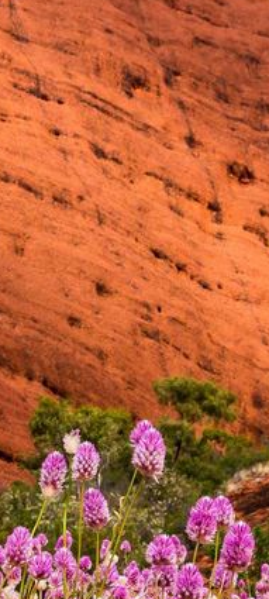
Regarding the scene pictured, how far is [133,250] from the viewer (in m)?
43.3

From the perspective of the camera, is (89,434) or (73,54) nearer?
(89,434)

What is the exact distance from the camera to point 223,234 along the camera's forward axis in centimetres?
4853

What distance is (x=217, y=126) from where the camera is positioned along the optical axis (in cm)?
5323

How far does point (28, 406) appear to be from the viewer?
111 feet

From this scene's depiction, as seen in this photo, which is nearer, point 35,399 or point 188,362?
point 35,399

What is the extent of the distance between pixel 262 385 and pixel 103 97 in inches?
642

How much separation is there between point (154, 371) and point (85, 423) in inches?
393

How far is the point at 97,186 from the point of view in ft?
146

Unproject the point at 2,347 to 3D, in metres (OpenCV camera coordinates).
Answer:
(-4.55, 1.66, 34.78)

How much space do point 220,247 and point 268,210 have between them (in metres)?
4.99

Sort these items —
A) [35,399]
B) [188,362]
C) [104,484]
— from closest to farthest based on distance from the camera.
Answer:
[104,484] → [35,399] → [188,362]

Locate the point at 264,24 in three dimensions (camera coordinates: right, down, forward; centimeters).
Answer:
(757, -1597, 5952)

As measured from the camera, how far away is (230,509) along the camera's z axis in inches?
112

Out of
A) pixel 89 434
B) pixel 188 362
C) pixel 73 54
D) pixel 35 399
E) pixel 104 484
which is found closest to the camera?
pixel 104 484

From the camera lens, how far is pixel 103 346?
37.7 meters

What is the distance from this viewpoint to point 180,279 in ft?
145

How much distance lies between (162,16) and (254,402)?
24133 millimetres

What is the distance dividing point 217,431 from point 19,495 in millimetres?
19575

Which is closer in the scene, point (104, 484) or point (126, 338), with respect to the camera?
point (104, 484)

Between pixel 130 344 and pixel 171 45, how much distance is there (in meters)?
22.0

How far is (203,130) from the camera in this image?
2070 inches

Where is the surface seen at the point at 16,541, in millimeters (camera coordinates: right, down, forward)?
(-359, 733, 3018)
